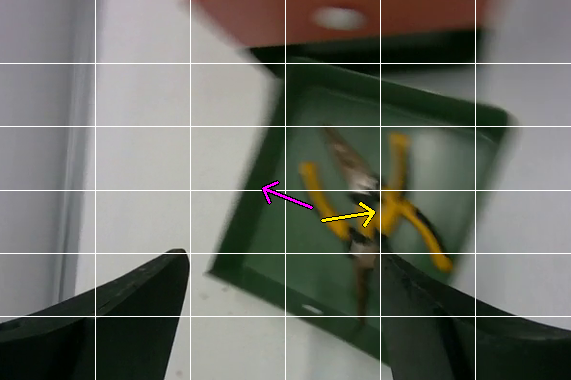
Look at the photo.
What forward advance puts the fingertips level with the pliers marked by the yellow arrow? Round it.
About 13 cm.

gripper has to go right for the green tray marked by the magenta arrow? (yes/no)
No.

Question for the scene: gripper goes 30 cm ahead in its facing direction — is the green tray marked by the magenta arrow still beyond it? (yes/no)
No.

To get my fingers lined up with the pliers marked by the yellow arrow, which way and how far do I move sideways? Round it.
Right by 8 cm.

